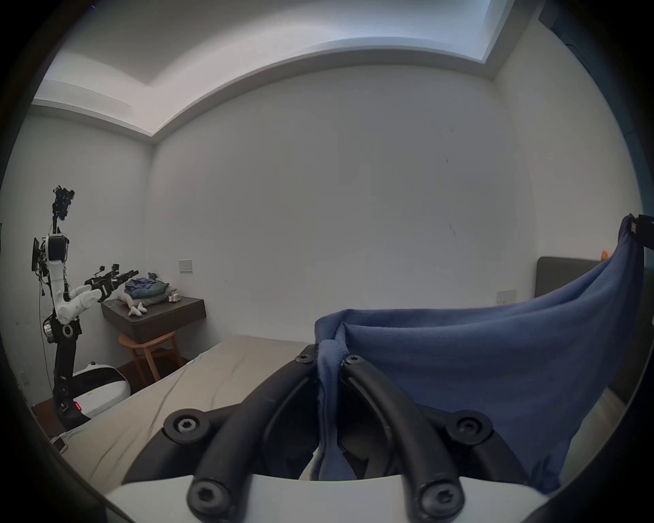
Relative to the camera, the spot at pixel 436,120 sits at a depth of 0.80m.
The spot at pixel 436,120 and the spot at pixel 325,146 sit about 0.68m from each other.
The straight-line distance between the spot at pixel 487,269 and the spot at pixel 187,235 is 1.97m.
